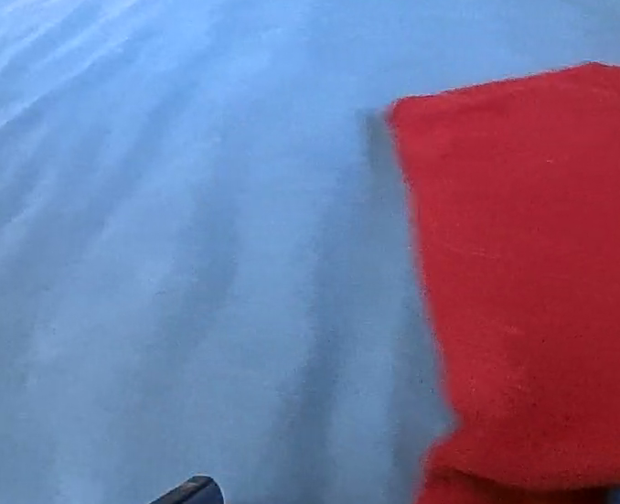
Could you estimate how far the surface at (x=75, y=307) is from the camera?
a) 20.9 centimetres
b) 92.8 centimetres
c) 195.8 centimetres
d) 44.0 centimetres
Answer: a
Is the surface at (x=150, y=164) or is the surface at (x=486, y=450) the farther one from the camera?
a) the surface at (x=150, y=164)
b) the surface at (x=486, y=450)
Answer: a
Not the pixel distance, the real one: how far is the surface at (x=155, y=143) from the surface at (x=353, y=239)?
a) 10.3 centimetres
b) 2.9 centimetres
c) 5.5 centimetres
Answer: a
